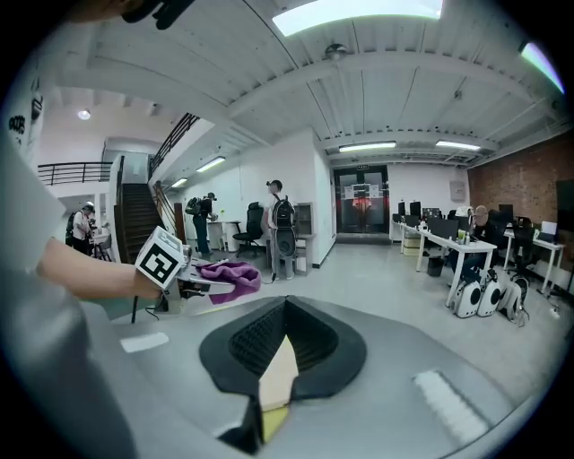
distance camera to pixel column 386, row 178 = 3.79 m.
3D distance between pixel column 368, row 286 and pixel column 364, row 295 = 0.26 m.
farther from camera (pixel column 324, row 282 vs pixel column 315, row 203) = Pixel column 315, row 203.
pixel column 379, row 212 or pixel column 368, row 286 nearer camera = Pixel column 368, row 286.
sensor-to-pixel column 362, row 116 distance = 1.85 m.
measured depth of pixel column 364, row 295 = 1.61 m.
